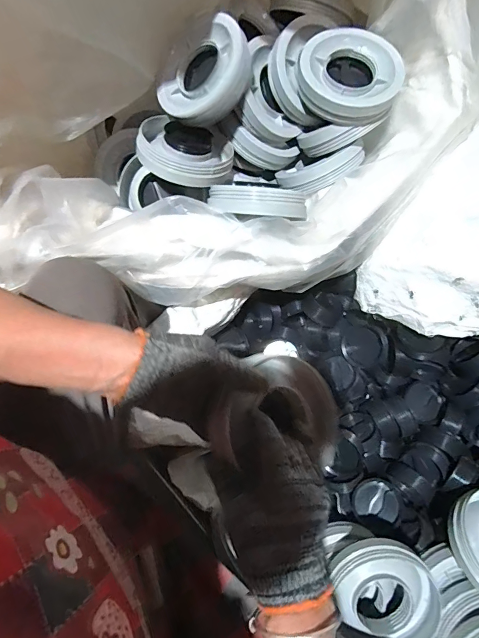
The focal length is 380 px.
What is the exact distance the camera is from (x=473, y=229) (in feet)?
1.535

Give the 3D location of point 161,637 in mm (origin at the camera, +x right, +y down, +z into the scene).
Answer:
(-71, 288, 343)

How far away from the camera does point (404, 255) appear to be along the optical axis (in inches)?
19.69

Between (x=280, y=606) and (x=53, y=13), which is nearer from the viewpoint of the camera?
(x=280, y=606)

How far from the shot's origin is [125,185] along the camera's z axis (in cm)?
58.2

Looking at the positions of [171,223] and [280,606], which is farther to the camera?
[171,223]

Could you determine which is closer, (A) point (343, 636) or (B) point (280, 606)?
(B) point (280, 606)

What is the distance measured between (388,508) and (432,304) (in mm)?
300

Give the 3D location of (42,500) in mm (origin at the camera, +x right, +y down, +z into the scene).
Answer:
(-129, 118, 248)

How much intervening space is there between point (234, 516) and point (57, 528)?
128mm

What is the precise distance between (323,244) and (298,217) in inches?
2.04

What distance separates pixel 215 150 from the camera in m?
0.571

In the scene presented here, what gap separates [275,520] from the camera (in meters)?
0.279

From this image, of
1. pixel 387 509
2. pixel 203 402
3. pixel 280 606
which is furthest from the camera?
pixel 387 509

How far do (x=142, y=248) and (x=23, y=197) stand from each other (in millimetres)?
141

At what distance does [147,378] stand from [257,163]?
0.417 meters

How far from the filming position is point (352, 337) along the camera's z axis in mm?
624

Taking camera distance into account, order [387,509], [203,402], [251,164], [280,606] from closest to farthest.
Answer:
[280,606] → [203,402] → [387,509] → [251,164]

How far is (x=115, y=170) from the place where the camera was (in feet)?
1.965

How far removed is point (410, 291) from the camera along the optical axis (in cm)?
50.7

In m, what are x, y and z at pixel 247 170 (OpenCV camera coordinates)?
(0.013, -0.241, 0.617)

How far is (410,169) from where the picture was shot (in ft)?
1.632

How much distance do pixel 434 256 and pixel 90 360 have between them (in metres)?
0.420
